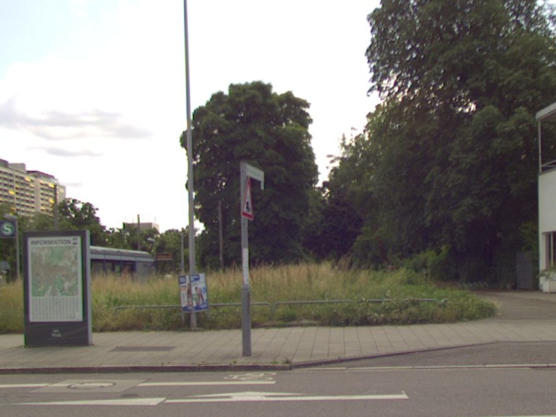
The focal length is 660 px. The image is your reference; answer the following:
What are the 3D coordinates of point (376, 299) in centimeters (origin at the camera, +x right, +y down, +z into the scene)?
(256, 227, 1690)

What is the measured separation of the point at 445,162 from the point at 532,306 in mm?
15569

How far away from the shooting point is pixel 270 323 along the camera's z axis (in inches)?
627

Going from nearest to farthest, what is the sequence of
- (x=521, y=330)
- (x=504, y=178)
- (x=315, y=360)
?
(x=315, y=360) < (x=521, y=330) < (x=504, y=178)

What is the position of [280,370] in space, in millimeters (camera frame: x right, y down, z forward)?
(44, 2553, 10522)

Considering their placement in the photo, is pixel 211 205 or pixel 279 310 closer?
pixel 279 310

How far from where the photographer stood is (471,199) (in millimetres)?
30081

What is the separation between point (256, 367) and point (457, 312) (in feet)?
22.2

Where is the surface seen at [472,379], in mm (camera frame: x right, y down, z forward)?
(2759, 2344, 9141)

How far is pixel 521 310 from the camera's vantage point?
1865 cm

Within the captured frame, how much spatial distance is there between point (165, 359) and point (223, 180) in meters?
50.6

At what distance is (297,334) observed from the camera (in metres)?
14.8

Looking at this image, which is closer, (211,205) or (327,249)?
(211,205)

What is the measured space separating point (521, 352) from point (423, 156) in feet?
80.3

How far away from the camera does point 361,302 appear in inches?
636

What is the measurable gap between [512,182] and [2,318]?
2150 cm

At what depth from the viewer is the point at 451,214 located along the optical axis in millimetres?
30646

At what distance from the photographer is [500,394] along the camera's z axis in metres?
7.56

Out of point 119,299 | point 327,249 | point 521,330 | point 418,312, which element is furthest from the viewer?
point 327,249

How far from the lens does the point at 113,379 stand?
10559mm

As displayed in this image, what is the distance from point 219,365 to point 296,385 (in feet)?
7.69

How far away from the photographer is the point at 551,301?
71.9 ft

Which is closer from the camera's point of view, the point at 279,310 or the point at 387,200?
the point at 279,310
